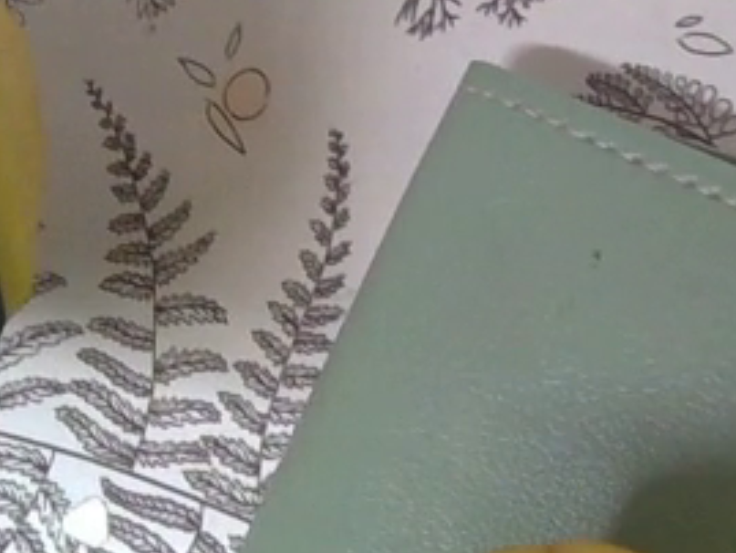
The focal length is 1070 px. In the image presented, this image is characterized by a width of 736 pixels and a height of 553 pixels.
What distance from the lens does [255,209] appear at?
14.1 cm

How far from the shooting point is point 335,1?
0.465 ft

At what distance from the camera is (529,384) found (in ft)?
0.348

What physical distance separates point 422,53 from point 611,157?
1.42 inches

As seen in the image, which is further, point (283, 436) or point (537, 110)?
point (283, 436)

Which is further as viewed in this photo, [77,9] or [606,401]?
[77,9]

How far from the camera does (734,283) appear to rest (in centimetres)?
9.7

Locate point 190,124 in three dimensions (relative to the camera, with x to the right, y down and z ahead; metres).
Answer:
(-0.024, -0.021, 0.149)

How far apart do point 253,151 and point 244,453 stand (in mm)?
38

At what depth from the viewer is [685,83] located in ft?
0.378

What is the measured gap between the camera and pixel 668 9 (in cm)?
11.8

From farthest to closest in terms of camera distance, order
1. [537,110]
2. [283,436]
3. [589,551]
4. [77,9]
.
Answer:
[77,9]
[283,436]
[537,110]
[589,551]

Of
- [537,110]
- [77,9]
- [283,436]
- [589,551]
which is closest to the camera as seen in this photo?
[589,551]

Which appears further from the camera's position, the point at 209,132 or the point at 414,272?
the point at 209,132

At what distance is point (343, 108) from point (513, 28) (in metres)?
0.024

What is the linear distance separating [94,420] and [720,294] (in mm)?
86

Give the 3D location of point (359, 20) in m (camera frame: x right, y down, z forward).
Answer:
(-0.001, -0.033, 0.139)

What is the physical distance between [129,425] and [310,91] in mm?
48

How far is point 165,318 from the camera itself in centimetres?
14.5

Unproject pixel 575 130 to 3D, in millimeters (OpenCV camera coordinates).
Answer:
(22, -15, 109)

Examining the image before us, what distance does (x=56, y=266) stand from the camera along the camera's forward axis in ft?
0.511

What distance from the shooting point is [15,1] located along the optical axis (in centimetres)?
17.2
